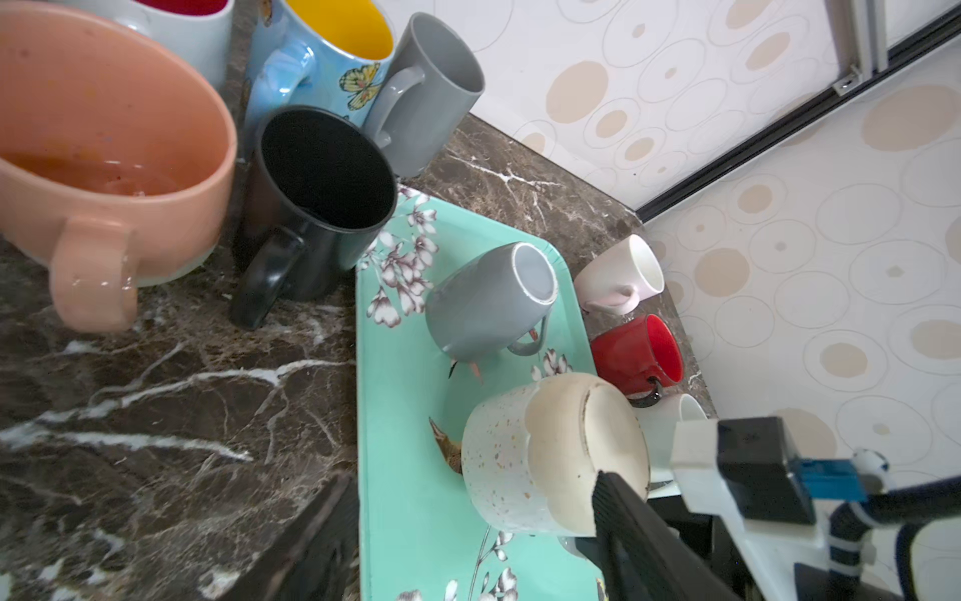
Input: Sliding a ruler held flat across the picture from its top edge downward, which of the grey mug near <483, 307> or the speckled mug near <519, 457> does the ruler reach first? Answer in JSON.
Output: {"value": "the grey mug"}
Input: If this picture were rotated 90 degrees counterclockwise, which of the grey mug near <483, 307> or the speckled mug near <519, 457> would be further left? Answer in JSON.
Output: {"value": "the grey mug"}
